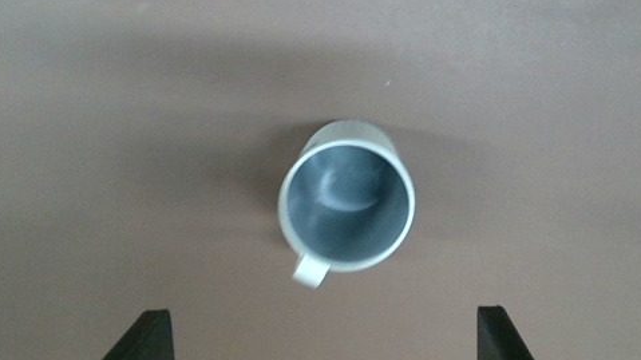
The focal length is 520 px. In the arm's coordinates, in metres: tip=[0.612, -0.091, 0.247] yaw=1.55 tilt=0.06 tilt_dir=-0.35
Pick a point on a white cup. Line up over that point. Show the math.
White cup: pixel (347, 204)
Going straight down, the gripper lands at: (349, 151)
Offset right in the picture ≈ -0.002 m
Offset up in the picture ≈ -0.042 m
Picture right, in the arm's axes = (cos(yaw), sin(yaw)) = (cos(1.55), sin(1.55)) = (0.021, 1.000)
Picture up, in the arm's axes = (-sin(yaw), cos(yaw)) = (-1.000, 0.021)
Move = offset right × picture right + offset up × picture up = -0.002 × (0.021, 1.000) + (-0.042) × (-1.000, 0.021) = (0.042, -0.003) m
New position = tip + move = (0.612, -0.091) + (0.042, -0.003) = (0.654, -0.094) m
Length of the move = √(0.042² + (-0.003)²) = 0.042 m
Lined up before moving (within 0.02 m)? 0.042 ≥ 0.02, so no
